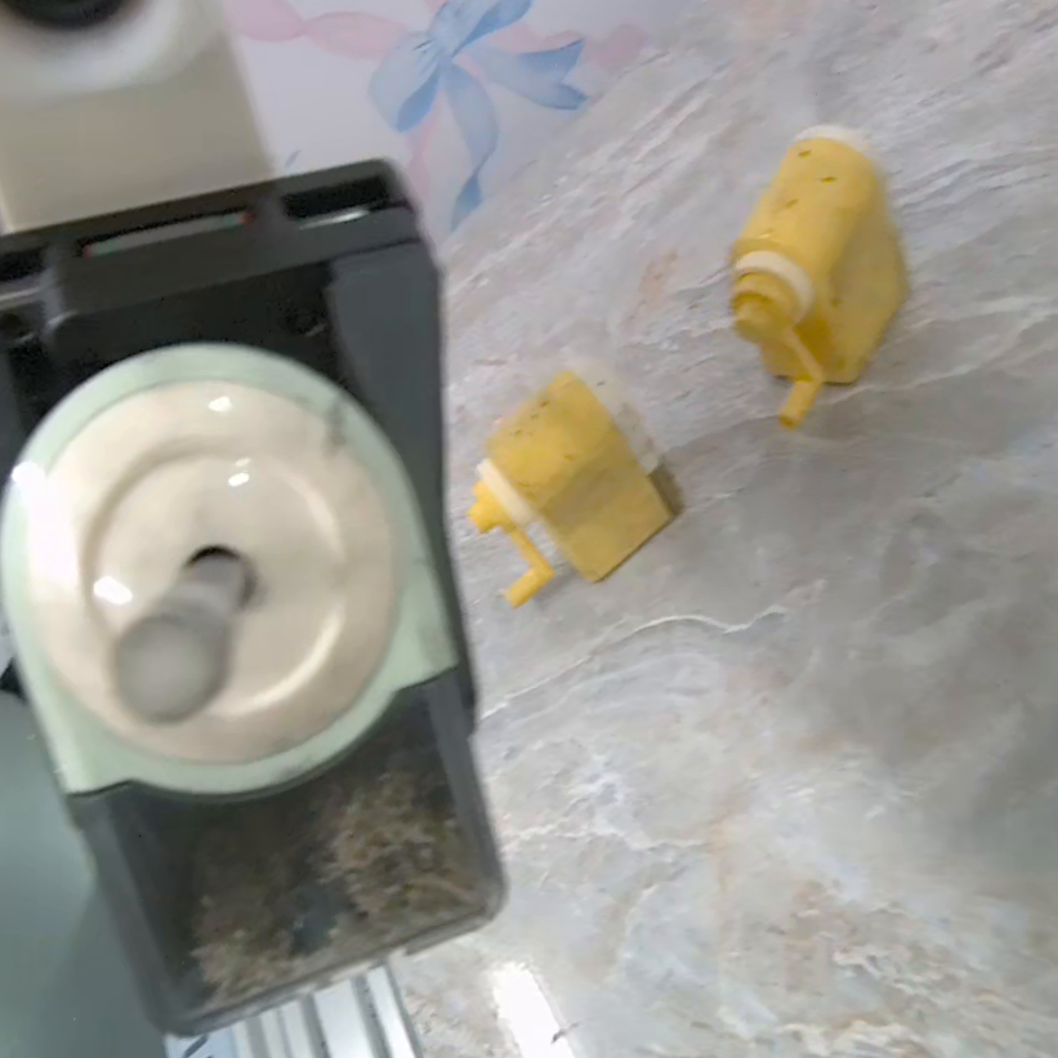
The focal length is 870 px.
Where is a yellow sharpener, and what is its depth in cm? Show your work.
Location: (571, 461)
Opposite edges: (524, 405), (604, 576)
Span in the image = sqrt((604 - 524)^2 + (576 - 405)^2) = 189 px
Actual span: about 8.9 cm
Distance = focal length * actual span / span in the image = 870 * 8.9 / 189 = 41.0 cm
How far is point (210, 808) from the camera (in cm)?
12.6
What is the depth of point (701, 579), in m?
0.40
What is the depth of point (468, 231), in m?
0.64
